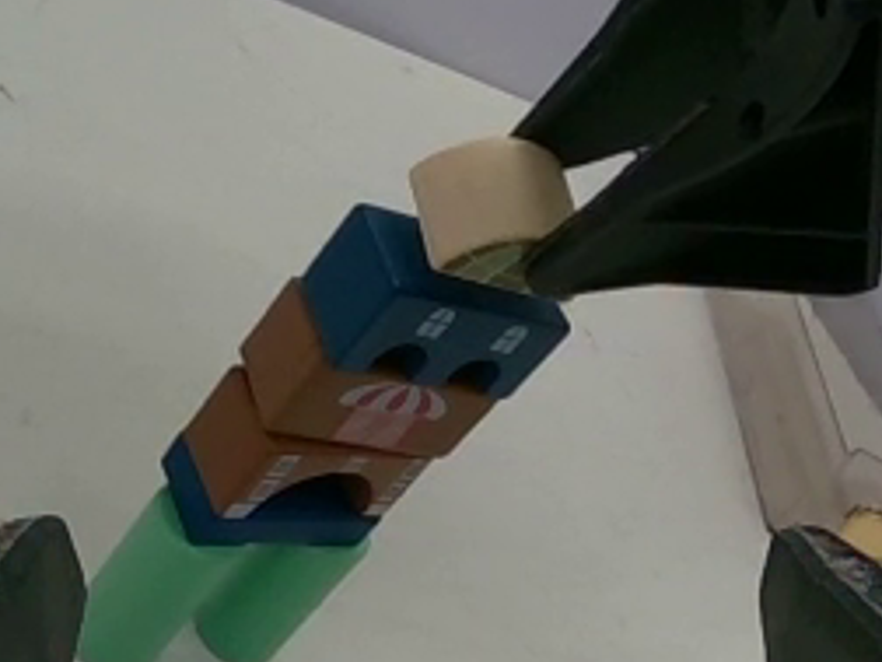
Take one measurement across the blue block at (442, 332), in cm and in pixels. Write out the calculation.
True size ≈ 6.3 cm
Endpoints: (317, 259), (522, 380)
Apparent size = √((522 − 317)² + (380 − 259)²) = 238 px
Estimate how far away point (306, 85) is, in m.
0.727
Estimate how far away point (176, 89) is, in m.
0.645
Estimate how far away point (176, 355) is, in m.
0.518
